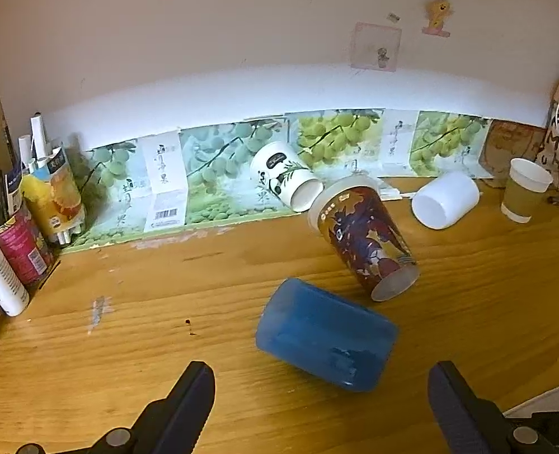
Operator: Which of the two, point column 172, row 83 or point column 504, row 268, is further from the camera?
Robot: point column 172, row 83
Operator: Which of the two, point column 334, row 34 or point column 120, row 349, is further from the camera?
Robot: point column 334, row 34
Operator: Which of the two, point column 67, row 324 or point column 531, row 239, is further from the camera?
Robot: point column 531, row 239
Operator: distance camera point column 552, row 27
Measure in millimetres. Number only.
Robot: 401
